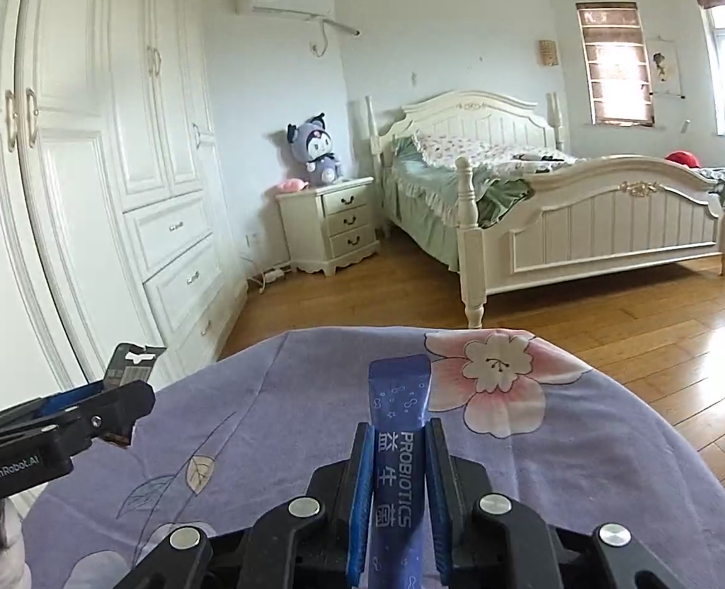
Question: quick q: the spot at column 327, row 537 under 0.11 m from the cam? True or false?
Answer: true

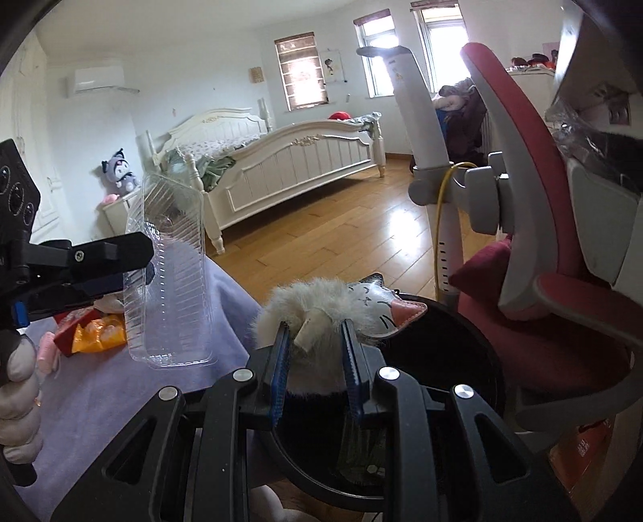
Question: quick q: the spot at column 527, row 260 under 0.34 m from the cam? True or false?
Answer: true

